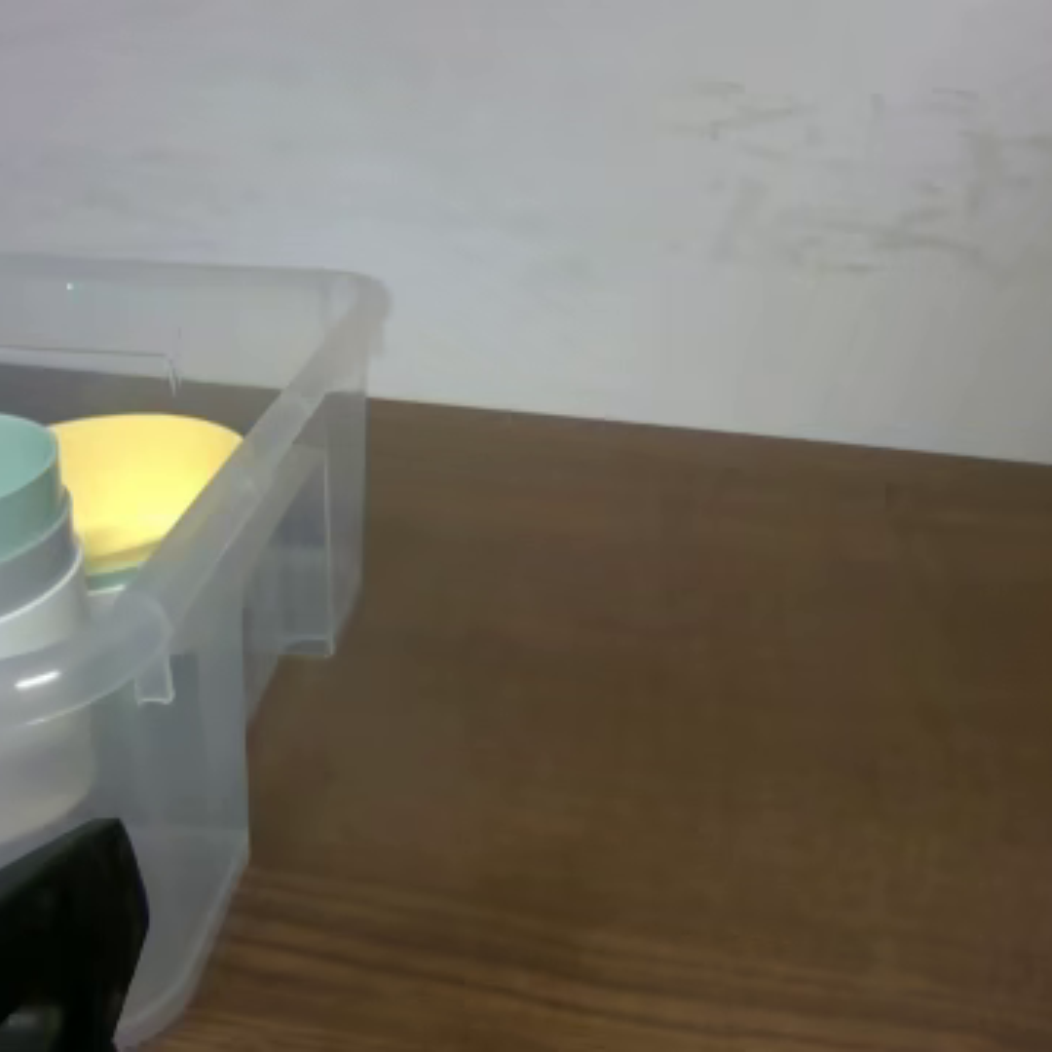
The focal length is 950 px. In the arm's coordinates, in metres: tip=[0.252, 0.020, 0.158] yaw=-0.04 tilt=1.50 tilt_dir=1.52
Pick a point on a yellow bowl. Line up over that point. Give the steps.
Yellow bowl: at (141, 463)
Going straight down, the gripper lands: below the image
Offset right in the image ~ -0.192 m
Offset up in the image ~ 0.303 m
Image right, in the arm's axes = (cos(yaw), sin(yaw)) = (cos(-0.04), sin(-0.04)) = (0.999, -0.040)
Image up, in the arm's axes = (-sin(yaw), cos(yaw)) = (0.040, 0.999)
Move = offset right * image right + offset up * image up = -0.192 * (0.999, -0.040) + 0.303 * (0.040, 0.999) = (-0.180, 0.310) m
Goal = tip + move = (0.252, 0.020) + (-0.180, 0.310) = (0.072, 0.330) m
Distance to move = sqrt((-0.180)**2 + 0.310**2) = 0.358 m
Lined up to begin with (within 0.02 m)? 0.358 >= 0.02, so no
